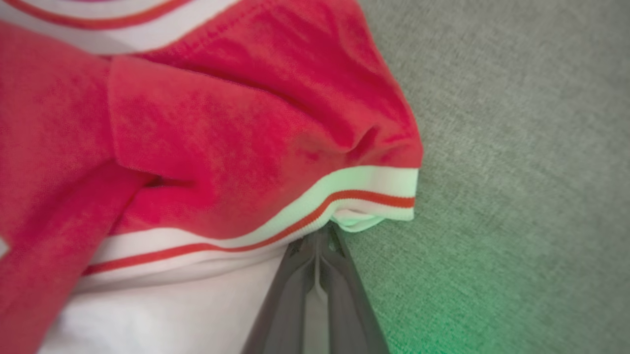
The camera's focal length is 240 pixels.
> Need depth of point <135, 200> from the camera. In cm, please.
About 8.5 centimeters.
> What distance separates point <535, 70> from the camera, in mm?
About 81 millimeters.
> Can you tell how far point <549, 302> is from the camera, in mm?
About 81 millimeters.
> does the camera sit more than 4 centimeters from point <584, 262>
Yes.
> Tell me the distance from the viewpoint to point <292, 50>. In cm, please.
About 7.9 centimeters.
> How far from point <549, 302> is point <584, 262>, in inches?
About 0.8 inches.
